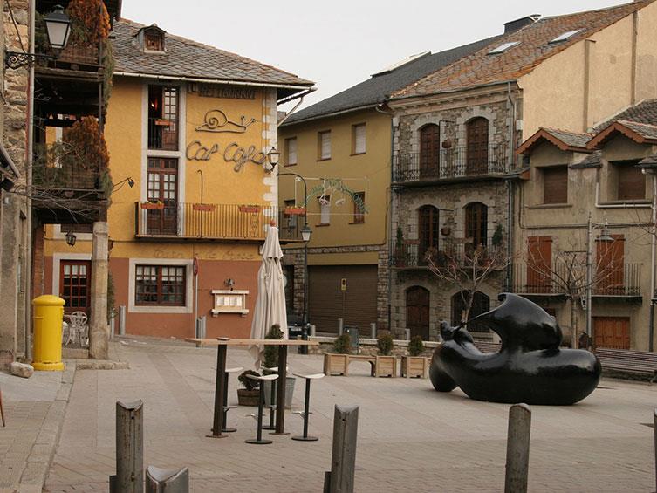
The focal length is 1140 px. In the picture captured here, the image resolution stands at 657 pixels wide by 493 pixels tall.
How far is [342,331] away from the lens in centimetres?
3694

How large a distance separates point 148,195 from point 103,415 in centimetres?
2223

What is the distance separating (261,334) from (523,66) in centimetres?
2604

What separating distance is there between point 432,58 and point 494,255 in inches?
570

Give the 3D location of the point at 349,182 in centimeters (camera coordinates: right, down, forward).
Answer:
(84, -256, 4575)

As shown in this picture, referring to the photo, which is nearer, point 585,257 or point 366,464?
point 366,464

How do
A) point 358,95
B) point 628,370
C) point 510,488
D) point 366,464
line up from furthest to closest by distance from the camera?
point 358,95 > point 628,370 > point 366,464 > point 510,488

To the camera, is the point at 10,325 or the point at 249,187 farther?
the point at 249,187

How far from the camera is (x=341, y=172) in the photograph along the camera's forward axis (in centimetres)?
4634

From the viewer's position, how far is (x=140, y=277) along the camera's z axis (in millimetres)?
35938

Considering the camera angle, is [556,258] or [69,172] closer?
[69,172]

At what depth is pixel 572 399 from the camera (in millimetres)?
18156

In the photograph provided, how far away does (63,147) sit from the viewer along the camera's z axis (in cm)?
2278

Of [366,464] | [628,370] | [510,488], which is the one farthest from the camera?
[628,370]

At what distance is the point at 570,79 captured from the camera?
4072 cm

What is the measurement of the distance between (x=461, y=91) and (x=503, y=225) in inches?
202

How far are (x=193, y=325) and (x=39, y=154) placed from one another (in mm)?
13887

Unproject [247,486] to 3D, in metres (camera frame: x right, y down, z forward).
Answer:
(-0.69, 2.05, 9.76)

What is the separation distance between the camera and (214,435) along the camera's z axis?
13.0 metres

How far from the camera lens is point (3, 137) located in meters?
21.1

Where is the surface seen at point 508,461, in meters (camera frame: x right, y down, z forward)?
(1.25, 1.49, 7.91)

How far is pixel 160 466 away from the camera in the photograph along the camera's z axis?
10.5 meters

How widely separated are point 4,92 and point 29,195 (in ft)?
20.9
